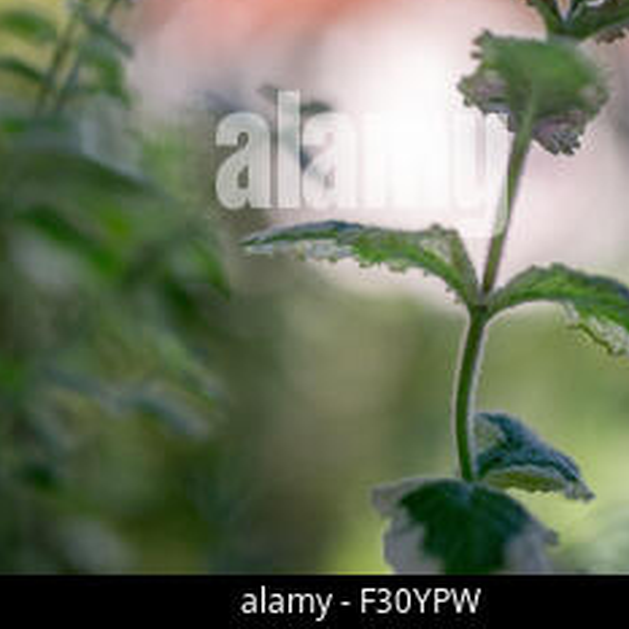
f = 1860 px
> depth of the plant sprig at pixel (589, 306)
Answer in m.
Around 0.36 meters
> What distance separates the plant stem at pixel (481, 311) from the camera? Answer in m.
Around 0.36 meters
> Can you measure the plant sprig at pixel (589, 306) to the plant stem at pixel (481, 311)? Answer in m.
Around 0.02 meters
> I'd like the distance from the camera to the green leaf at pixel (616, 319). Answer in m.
Around 0.36 meters
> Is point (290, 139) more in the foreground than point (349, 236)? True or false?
False
